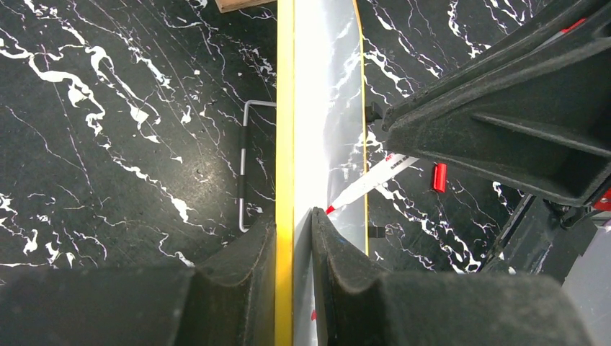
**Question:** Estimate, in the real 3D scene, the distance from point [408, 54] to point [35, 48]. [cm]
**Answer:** Approx. 44.8 cm

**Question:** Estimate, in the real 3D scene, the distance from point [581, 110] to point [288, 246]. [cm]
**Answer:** Approx. 12.2 cm

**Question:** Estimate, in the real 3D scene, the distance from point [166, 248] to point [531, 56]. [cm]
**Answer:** Approx. 33.2 cm

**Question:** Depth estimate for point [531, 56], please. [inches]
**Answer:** Approx. 4.6 in

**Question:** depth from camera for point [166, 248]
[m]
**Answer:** Approx. 0.325 m

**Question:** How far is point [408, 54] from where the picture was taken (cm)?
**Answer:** Approx. 44.7 cm

